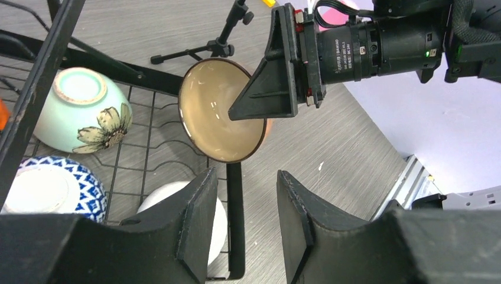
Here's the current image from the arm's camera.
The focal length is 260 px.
- Straight-line from the fingertips, is the white bowl located at (220, 230) at most 40 centimeters away? Write 1 for yes and 0 for no.
- 1
- Can you tell me whether the blue-patterned bowl located at (56, 186) or the mint flowered bowl located at (84, 122) is farther from the gripper's fingertips?
- The mint flowered bowl
- which direction does the tan bowl located at (227, 139) need to be dragged to reach the blue-patterned bowl located at (56, 186), right or left?
- Left
- With respect to the picture, does the blue-patterned bowl located at (56, 186) head down or up to reach the tan bowl located at (227, 139)?
- Up
